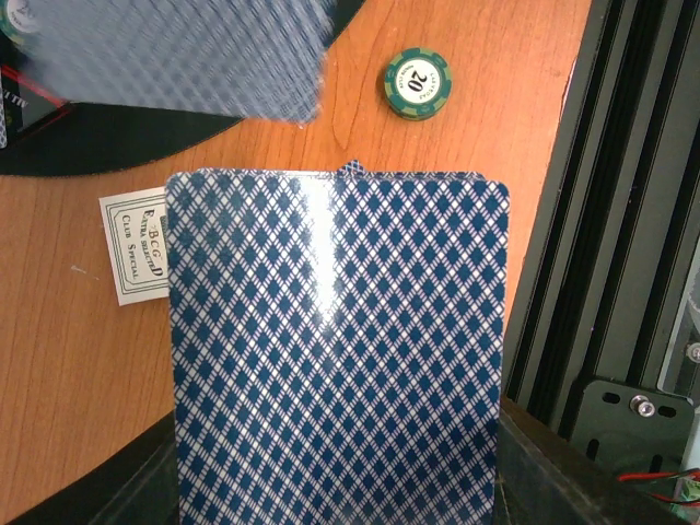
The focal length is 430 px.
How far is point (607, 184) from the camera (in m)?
0.270
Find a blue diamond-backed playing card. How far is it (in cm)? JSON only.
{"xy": [336, 300], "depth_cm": 7.5}
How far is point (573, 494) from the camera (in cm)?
5.8
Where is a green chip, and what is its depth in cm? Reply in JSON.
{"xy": [419, 76], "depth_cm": 25.1}
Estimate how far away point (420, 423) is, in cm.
7.9
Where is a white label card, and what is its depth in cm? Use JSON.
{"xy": [135, 219], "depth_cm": 25.0}
